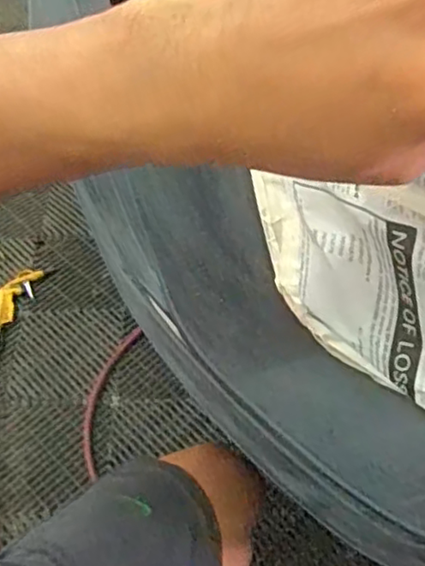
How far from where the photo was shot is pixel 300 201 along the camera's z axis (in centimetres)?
41.9

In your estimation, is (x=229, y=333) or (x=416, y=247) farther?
(x=229, y=333)

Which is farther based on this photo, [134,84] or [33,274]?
[33,274]

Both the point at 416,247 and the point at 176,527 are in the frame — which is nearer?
the point at 416,247

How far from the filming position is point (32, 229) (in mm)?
1392

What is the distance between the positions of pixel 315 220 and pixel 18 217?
43.97 inches

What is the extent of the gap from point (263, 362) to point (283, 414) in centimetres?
4.3

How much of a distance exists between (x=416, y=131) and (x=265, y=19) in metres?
0.060

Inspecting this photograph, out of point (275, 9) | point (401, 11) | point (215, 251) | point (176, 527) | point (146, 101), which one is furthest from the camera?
point (176, 527)

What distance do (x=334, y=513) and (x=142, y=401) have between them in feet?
2.131

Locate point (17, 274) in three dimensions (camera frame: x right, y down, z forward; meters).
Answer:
(-0.407, -0.017, 1.314)

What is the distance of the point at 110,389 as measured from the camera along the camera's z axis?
1136mm

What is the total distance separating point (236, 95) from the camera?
0.701 ft

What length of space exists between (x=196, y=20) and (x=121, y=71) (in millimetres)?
33

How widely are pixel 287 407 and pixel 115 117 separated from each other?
31.1cm

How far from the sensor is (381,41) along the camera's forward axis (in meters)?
0.188

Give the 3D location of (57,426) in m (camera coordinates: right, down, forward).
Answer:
(-0.271, 0.252, 1.094)

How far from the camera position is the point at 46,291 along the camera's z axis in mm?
1288

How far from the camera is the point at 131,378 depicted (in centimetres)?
114.6

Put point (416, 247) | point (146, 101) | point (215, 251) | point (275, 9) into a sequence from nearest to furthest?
1. point (275, 9)
2. point (146, 101)
3. point (416, 247)
4. point (215, 251)

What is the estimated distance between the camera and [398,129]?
0.201 m

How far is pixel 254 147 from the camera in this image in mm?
226

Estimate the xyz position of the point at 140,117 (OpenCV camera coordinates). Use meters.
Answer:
(-0.026, -0.059, 0.231)
